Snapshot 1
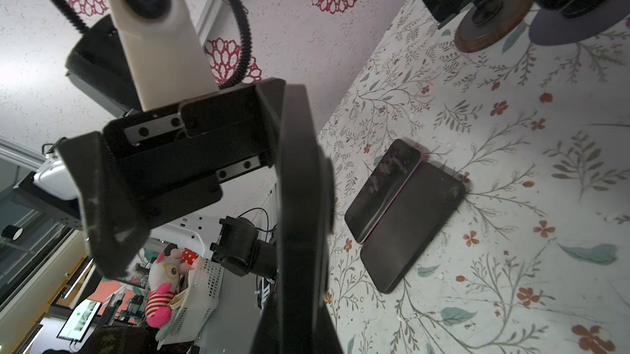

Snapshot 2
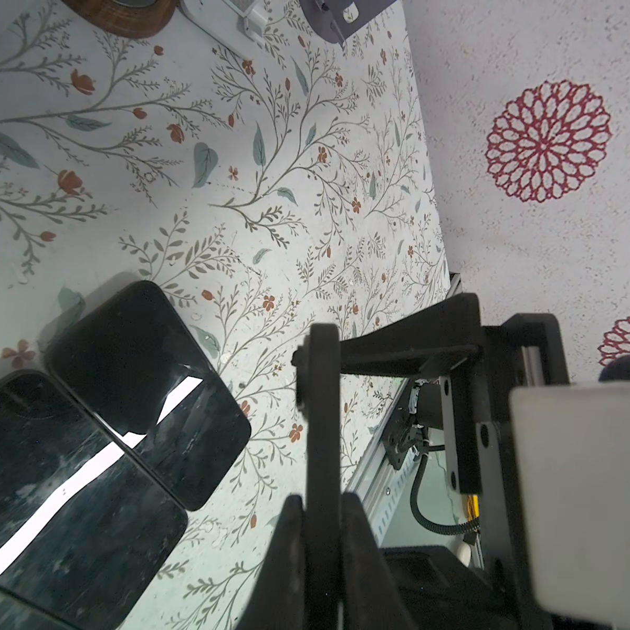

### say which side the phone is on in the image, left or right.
left

